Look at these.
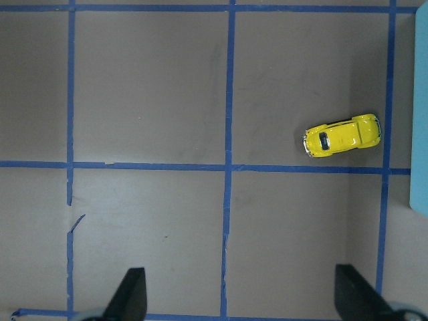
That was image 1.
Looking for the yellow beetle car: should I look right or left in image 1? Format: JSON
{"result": "right"}
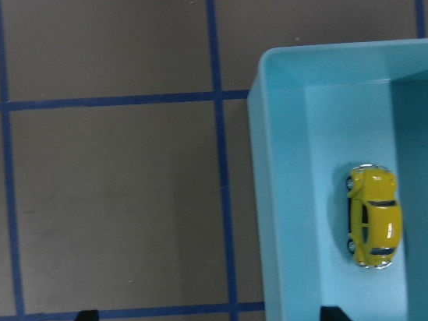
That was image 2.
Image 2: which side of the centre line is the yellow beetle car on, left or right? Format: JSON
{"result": "right"}
